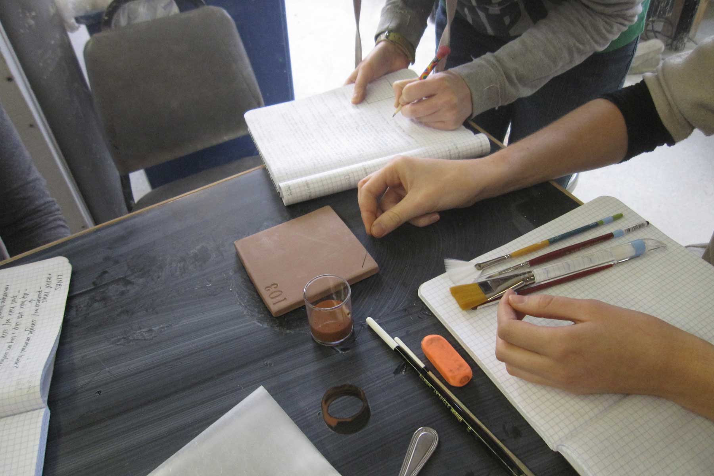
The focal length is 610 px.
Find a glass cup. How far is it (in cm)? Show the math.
Location: (328, 309)
Edge pixels: (324, 274), (333, 344)
Size in pixels = √((333 − 324)² + (344 − 274)²) = 71 px
Real size ≈ 6.1 cm
Distance from the camera = focal length × real size ÷ size in pixels = 610 × 6.1 ÷ 71 = 52.4 cm
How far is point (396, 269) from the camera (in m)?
0.58
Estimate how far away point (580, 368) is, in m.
0.47
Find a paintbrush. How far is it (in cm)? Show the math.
Location: (549, 273)
Edge pixels: (455, 298), (665, 244)
Size in pixels = √((665 − 455)² + (298 − 244)²) = 217 px
Real size ≈ 19.4 cm
Distance from the camera = focal length × real size ÷ size in pixels = 610 × 19.4 ÷ 217 = 54.5 cm
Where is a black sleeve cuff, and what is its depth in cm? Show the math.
Location: (640, 119)
Edge pixels: (626, 87), (653, 150)
Size in pixels = √((653 − 626)² + (150 − 87)²) = 69 px
Real size ≈ 7.1 cm
Distance from the camera = focal length × real size ÷ size in pixels = 610 × 7.1 ÷ 69 = 62.8 cm
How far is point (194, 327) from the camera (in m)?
0.54
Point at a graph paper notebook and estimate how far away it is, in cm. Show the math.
Location: (346, 140)
Edge pixels: (258, 146), (483, 135)
Size in pixels = √((483 − 258)² + (146 − 135)²) = 225 px
Real size ≈ 26.0 cm
Distance from the camera = focal length × real size ÷ size in pixels = 610 × 26.0 ÷ 225 = 70.5 cm
